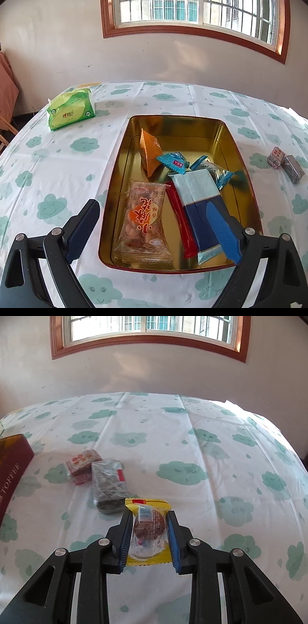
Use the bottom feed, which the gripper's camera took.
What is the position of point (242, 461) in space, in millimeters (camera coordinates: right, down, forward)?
(162, -18, 232)

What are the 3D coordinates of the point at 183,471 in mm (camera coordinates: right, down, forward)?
(42, 3, 203)

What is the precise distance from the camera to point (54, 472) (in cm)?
18.8

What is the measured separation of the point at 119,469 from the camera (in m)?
0.16

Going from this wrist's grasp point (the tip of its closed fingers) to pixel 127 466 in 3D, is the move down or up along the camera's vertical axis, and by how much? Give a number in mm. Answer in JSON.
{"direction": "up", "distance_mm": 47}

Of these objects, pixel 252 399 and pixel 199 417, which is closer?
pixel 199 417

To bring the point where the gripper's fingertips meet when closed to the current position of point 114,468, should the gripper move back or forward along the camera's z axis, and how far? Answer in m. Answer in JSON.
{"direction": "forward", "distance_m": 0.037}

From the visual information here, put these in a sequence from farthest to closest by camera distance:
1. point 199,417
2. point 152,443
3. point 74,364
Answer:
1. point 74,364
2. point 199,417
3. point 152,443

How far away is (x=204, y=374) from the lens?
2.826 feet

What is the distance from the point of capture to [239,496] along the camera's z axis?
17.8 centimetres

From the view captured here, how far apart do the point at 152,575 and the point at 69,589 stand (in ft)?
0.28

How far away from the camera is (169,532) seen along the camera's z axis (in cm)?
9.7

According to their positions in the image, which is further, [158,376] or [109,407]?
[158,376]

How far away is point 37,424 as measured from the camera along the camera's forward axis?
301 mm

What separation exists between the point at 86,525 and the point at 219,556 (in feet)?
0.44

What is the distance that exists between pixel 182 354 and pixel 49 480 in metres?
1.08

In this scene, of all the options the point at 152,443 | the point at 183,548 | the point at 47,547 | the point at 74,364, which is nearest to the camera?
the point at 183,548

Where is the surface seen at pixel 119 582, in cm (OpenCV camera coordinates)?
(-3.1, 10.4, 10.3)

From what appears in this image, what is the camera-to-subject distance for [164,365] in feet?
2.79

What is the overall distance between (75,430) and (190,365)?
97.0 cm

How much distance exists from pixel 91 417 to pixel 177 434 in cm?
20.9

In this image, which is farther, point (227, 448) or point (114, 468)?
point (227, 448)

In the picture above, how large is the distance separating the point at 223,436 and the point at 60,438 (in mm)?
339

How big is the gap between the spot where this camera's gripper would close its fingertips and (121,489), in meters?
0.04

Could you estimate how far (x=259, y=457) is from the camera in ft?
0.80

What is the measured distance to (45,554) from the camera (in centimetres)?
10.7

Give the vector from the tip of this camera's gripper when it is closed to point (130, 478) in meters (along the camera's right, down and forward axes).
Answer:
(-0.027, -0.030, 0.062)
